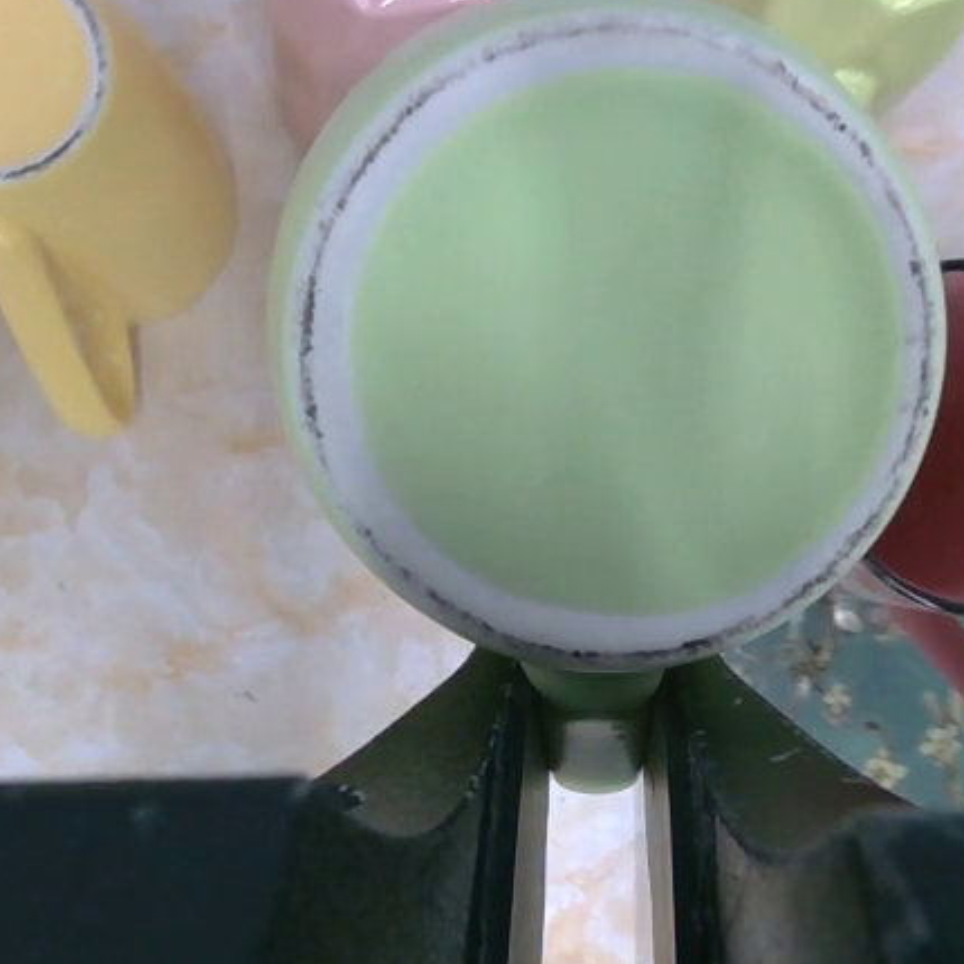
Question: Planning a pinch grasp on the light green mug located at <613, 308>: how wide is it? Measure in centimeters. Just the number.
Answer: 5.6

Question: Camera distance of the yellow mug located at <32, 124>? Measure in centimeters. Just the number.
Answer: 21.3

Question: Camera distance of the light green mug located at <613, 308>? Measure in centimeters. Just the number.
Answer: 8.0

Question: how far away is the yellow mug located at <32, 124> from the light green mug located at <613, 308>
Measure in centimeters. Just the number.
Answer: 19.5

